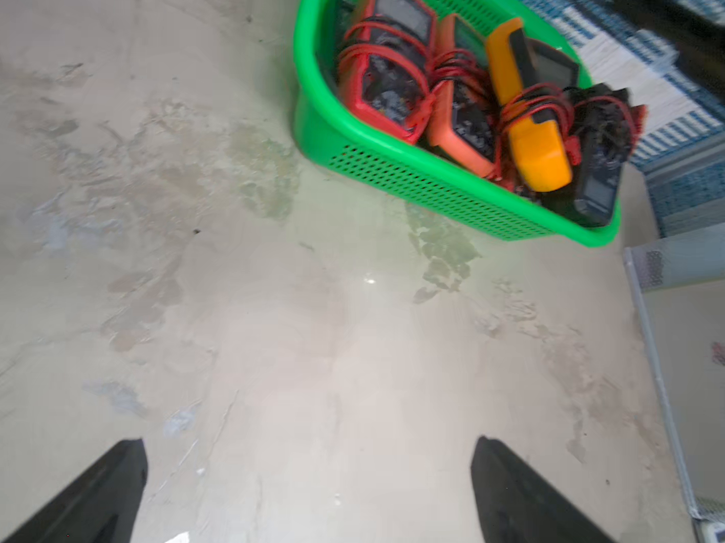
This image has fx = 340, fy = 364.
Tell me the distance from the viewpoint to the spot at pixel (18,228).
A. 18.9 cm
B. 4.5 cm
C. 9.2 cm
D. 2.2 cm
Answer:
A. 18.9 cm
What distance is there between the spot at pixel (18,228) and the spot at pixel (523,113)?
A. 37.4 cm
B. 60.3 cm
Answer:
A. 37.4 cm
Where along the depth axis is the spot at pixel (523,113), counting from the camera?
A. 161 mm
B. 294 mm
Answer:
B. 294 mm
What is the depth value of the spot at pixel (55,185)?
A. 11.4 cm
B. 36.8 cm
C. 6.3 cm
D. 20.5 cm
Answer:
D. 20.5 cm
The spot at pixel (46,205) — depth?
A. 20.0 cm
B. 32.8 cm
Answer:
A. 20.0 cm
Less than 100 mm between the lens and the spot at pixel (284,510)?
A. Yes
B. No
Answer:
B. No
